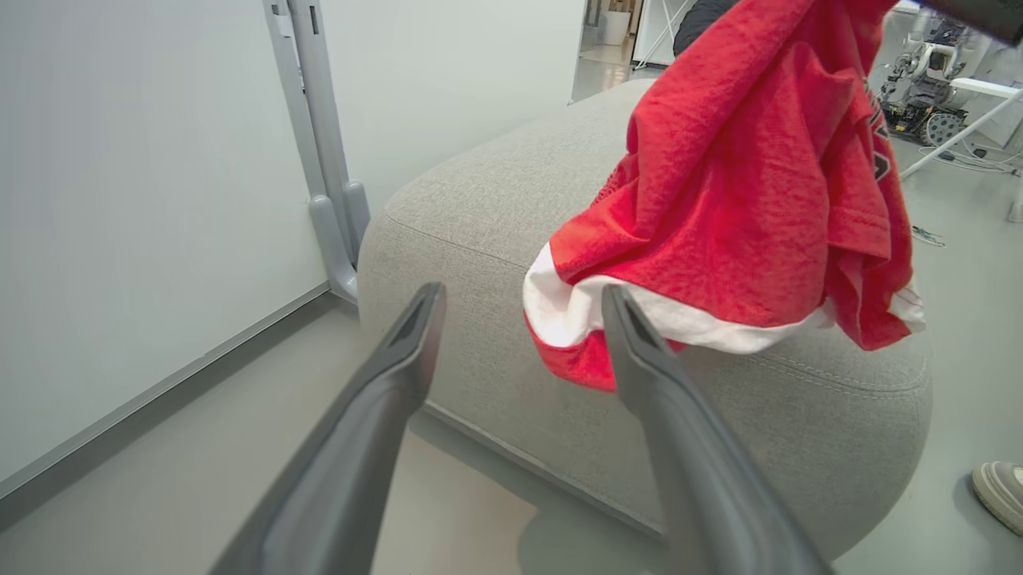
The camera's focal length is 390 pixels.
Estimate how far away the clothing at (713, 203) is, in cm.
18.2
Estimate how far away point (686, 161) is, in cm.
17.5
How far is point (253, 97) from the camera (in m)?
0.52
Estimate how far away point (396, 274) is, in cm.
42.3
